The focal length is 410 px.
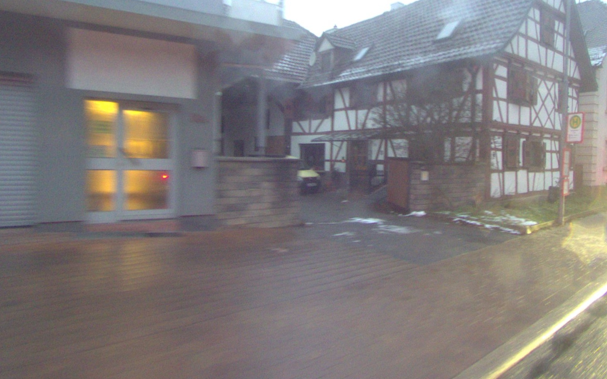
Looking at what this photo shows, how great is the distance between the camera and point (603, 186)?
19075 mm

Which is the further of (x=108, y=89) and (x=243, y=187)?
(x=243, y=187)

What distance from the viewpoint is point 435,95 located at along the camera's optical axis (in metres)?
12.2

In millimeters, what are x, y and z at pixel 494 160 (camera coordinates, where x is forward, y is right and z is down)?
(12564, 5845, -844)

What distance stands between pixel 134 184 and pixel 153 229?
0.81m

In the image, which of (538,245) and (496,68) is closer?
(538,245)

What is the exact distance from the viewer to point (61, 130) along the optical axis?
6.32 metres

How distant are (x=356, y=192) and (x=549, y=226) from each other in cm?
723

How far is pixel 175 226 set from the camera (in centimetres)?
727

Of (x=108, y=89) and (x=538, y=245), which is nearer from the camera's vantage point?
(x=108, y=89)

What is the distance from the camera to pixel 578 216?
12.3 metres

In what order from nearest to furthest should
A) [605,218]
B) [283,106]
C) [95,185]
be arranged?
[95,185], [605,218], [283,106]

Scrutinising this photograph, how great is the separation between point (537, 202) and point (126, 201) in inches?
502

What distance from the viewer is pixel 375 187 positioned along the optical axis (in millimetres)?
16826

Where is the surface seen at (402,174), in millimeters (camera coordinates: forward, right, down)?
(12211, 2924, -424)

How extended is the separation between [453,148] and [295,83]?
10.2 m

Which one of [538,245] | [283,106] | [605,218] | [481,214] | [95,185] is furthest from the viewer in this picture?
[283,106]

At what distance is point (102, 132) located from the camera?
678cm

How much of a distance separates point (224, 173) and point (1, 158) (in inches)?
135

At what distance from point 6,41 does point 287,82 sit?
1582 centimetres

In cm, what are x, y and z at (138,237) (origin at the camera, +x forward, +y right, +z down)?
(650, -257, 72)

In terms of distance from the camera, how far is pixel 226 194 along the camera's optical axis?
7.74m

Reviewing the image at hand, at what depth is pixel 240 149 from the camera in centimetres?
2619
